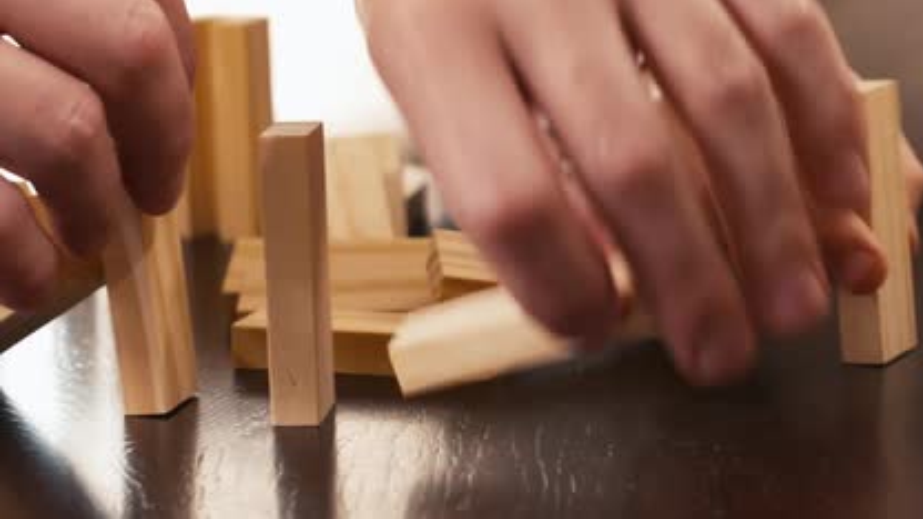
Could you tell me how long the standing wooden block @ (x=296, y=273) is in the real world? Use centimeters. Estimated 7.4cm.
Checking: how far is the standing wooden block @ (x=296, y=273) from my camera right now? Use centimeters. Its depth is about 60.7cm.
